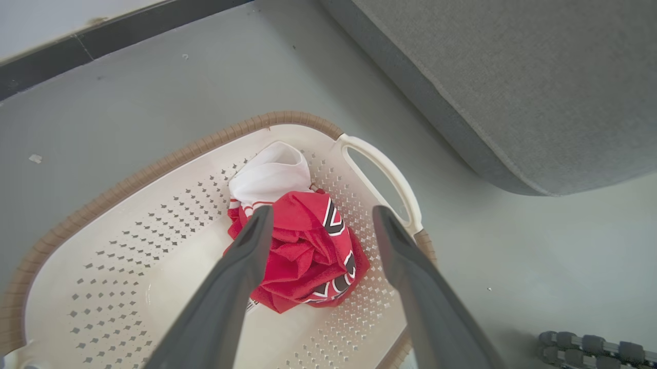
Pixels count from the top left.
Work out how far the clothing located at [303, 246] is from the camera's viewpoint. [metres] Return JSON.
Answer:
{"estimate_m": 0.235}
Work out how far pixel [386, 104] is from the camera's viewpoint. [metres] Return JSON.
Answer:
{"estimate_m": 0.485}
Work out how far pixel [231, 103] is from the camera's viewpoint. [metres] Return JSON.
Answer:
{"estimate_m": 0.417}
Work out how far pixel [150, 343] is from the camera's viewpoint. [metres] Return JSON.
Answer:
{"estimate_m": 0.264}
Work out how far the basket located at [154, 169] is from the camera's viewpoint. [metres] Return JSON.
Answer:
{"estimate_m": 0.214}
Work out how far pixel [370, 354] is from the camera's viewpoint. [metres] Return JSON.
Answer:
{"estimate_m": 0.197}
